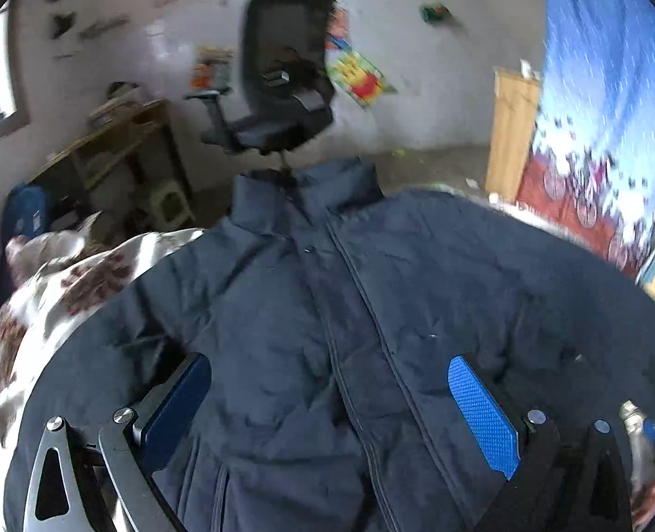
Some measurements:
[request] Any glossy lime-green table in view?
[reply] No
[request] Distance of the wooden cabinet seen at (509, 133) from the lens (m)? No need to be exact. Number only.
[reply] 1.04
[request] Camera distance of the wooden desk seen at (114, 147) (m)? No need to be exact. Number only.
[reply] 0.74
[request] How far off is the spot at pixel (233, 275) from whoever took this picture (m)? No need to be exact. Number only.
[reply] 0.32
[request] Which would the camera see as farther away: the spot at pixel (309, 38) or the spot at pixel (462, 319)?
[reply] spot at pixel (309, 38)
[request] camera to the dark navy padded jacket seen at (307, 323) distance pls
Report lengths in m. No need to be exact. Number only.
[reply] 0.26
